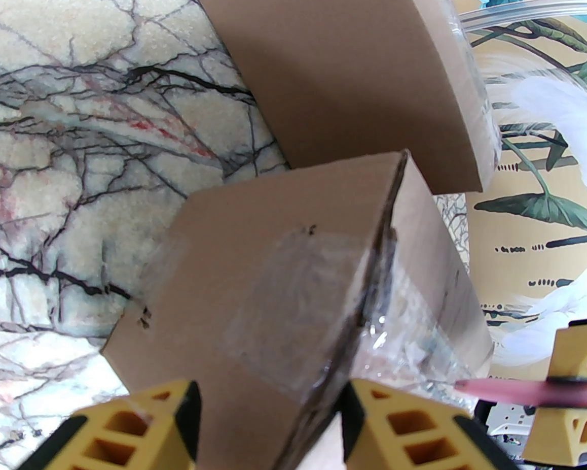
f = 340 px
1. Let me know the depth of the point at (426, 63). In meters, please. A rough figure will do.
Its depth is about 0.17 m.
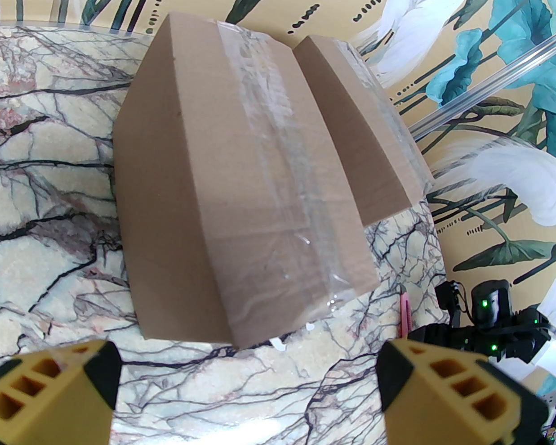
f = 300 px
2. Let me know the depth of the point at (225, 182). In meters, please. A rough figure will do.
Its depth is about 0.15 m.
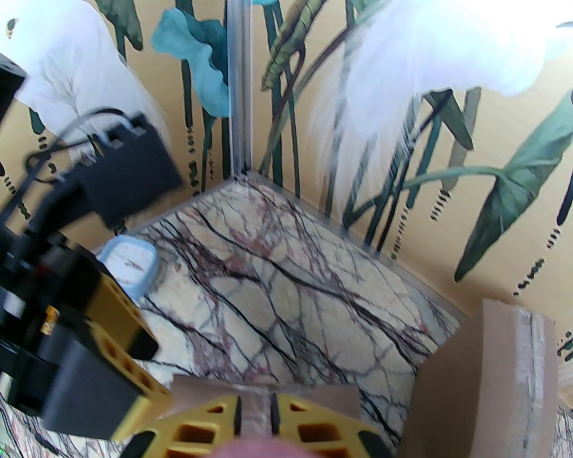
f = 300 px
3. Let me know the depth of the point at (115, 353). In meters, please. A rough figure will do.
Its depth is about 0.11 m.
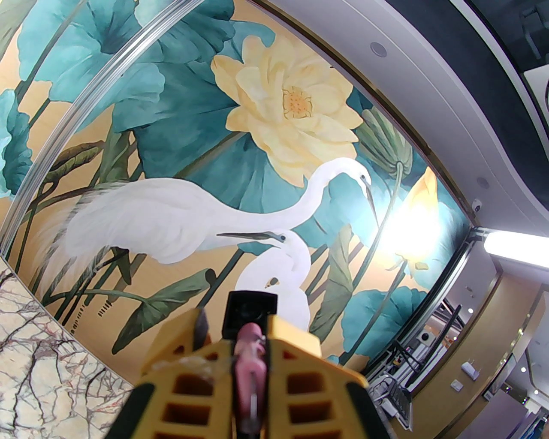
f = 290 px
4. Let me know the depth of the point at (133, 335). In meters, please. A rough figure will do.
Its depth is about 0.61 m.
